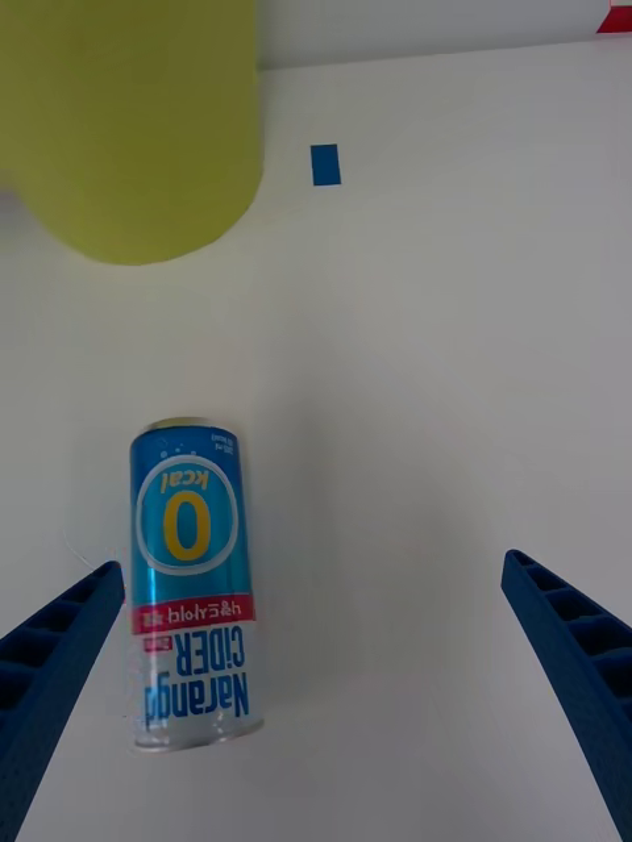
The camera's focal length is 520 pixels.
**would the can at pixel <194, 626> be more than 2.3 centimetres across
Reply YES or NO.**
YES.

**Please tell me the depth of the can at pixel <194, 626> as seen from the camera. [centimetres]**
20.5 centimetres.

**The length of the can at pixel <194, 626> is what in centimetres?**
13.3 centimetres.

